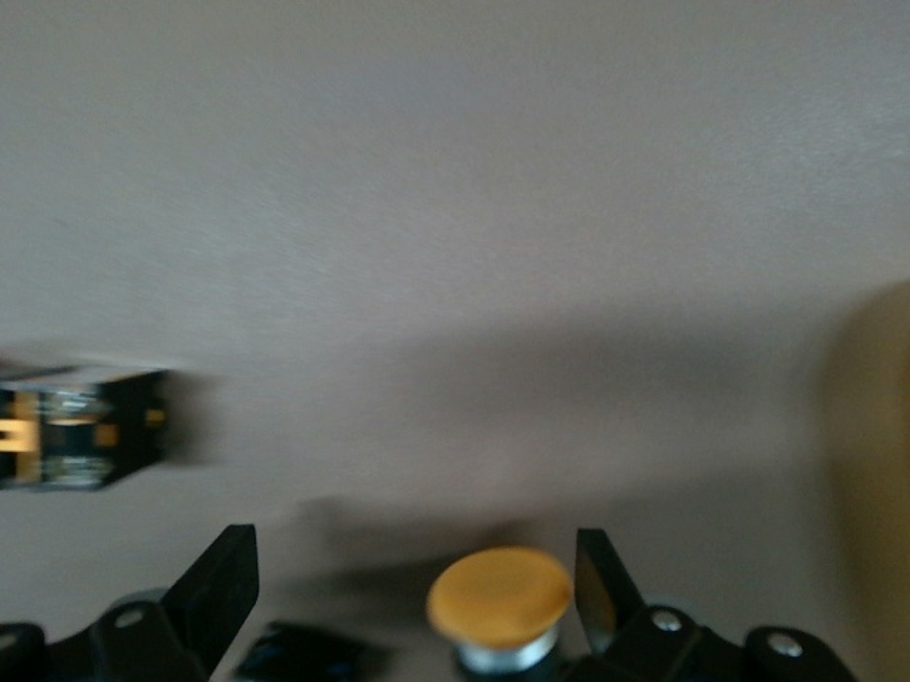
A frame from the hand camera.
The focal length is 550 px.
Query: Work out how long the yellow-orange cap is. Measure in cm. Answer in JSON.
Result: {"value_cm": 3.9}
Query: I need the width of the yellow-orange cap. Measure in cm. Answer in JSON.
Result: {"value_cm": 2.8}
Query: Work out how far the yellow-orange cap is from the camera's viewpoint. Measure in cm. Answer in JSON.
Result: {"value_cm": 15.0}
